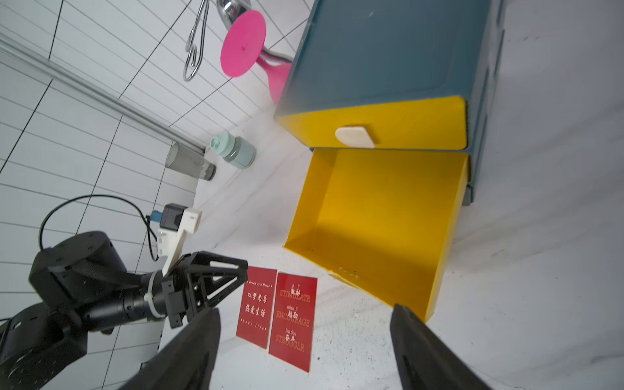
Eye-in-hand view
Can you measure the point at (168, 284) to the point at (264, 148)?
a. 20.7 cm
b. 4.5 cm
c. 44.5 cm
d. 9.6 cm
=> c
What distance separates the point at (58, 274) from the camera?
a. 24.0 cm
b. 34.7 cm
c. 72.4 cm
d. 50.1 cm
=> a
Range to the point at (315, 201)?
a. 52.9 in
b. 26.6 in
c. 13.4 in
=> c
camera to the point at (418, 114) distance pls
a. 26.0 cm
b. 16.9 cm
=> b
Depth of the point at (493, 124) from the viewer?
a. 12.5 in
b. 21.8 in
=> a
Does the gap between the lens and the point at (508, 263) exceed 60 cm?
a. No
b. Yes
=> a
